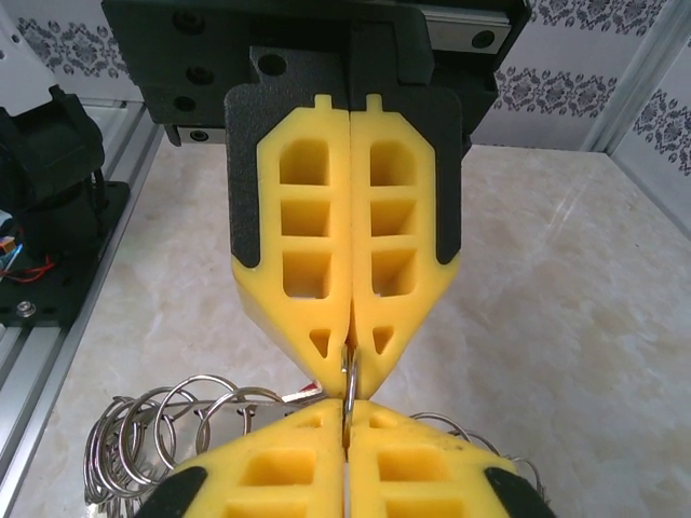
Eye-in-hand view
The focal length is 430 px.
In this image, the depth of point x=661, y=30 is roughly 25 in.
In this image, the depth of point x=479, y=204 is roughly 22 in.
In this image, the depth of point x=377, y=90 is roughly 4 in.
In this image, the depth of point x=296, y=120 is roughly 3 in.
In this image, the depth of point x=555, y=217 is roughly 22 in.
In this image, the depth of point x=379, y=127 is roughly 4 in.
